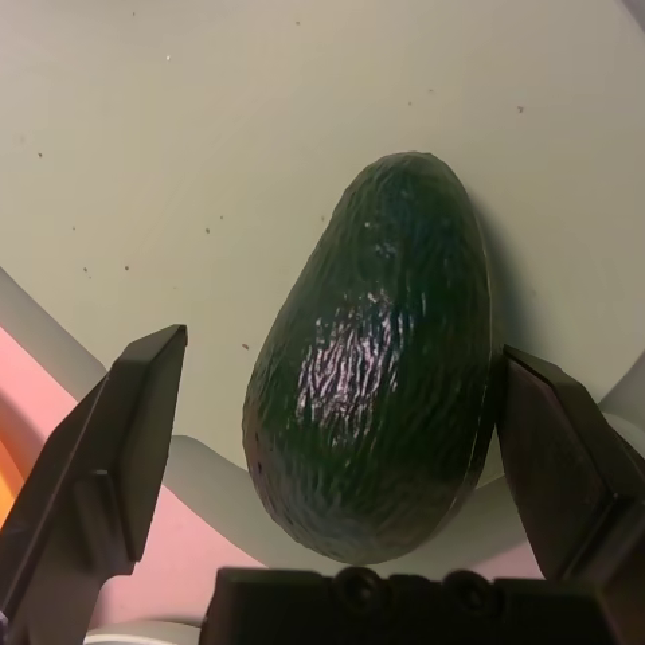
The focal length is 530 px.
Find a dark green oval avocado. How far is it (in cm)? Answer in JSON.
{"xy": [368, 413], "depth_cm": 9.7}
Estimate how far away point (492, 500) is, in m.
0.154
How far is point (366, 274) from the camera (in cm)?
10.2
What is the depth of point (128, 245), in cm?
18.3
